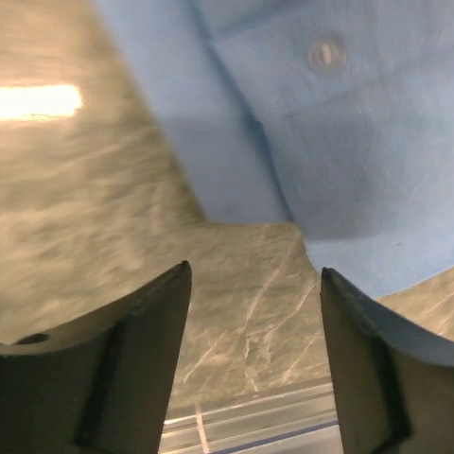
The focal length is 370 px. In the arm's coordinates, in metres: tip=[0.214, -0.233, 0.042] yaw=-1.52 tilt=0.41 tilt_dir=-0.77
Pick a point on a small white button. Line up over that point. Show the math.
Small white button: at (328, 54)
Spot straight below the gripper: (235, 227)
Gap right in the image: about 0.037 m
Gap up in the image: about 0.076 m
Image right, in the arm's axes = (cos(yaw), sin(yaw)) = (cos(-1.52), sin(-1.52)) = (0.051, -0.999)
Image up, in the arm's axes = (-sin(yaw), cos(yaw)) = (0.999, 0.051)
Move = gap right * image right + gap up * image up = 0.037 * (0.051, -0.999) + 0.076 * (0.999, 0.051) = (0.078, -0.033) m
Goal = tip + move = (0.214, -0.233) + (0.078, -0.033) = (0.292, -0.266) m
Length of the move = sqrt(0.078^2 + (-0.033)^2) = 0.085 m
Lined up before the move (within 0.02 m)? 0.085 >= 0.02, so no
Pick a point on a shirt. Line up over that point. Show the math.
Shirt: at (401, 128)
Spot straight below the gripper: (235, 227)
Gap right in the image: about 0.070 m
Gap up in the image: about 0.048 m
Image right, in the arm's axes = (cos(yaw), sin(yaw)) = (cos(-1.52), sin(-1.52)) = (0.051, -0.999)
Image up, in the arm's axes = (-sin(yaw), cos(yaw)) = (0.999, 0.051)
Move = gap right * image right + gap up * image up = 0.070 * (0.051, -0.999) + 0.048 * (0.999, 0.051) = (0.052, -0.067) m
Goal = tip + move = (0.214, -0.233) + (0.052, -0.067) = (0.266, -0.300) m
Length of the move = sqrt(0.052^2 + (-0.067)^2) = 0.085 m
Lined up before the move (within 0.02 m)? 0.085 >= 0.02, so no
